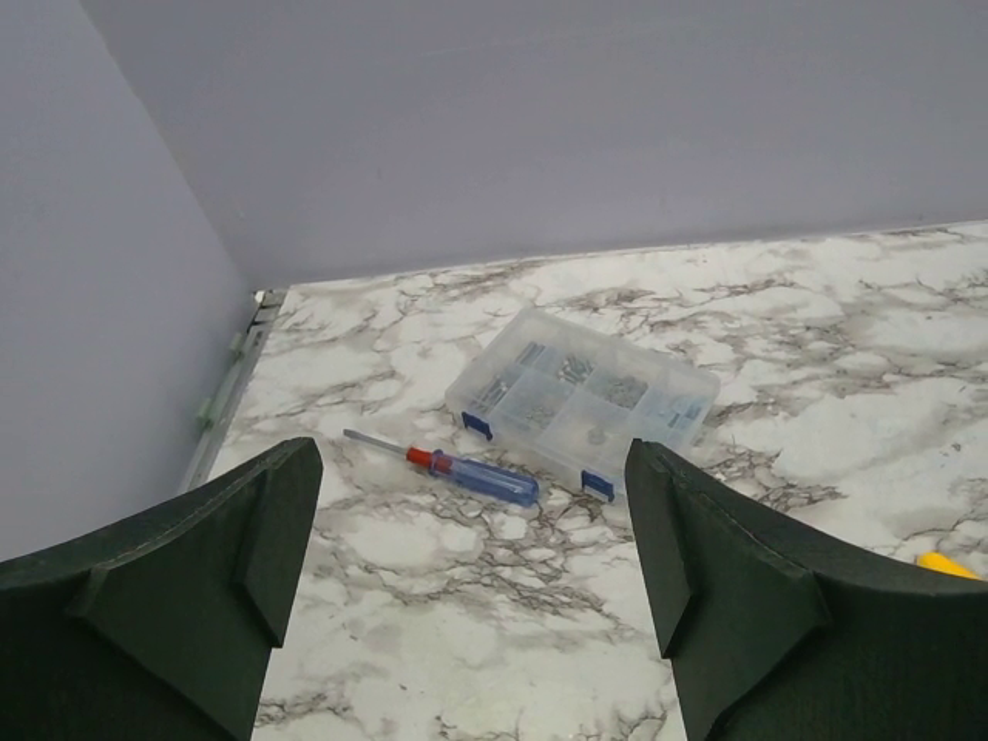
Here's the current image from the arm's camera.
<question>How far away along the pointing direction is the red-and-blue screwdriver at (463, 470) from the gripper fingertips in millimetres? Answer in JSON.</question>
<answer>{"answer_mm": 186}</answer>
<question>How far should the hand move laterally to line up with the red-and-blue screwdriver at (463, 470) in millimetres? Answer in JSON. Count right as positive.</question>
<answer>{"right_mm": -23}</answer>
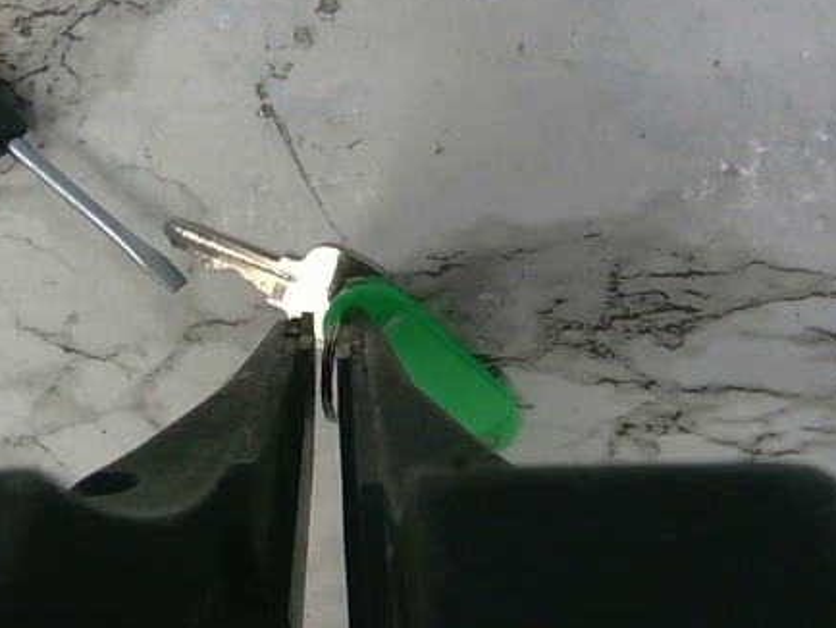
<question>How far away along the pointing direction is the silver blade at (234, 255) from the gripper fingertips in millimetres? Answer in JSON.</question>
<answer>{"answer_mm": 24}</answer>
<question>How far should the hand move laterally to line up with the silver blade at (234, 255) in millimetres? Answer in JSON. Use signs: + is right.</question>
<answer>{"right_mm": -21}</answer>
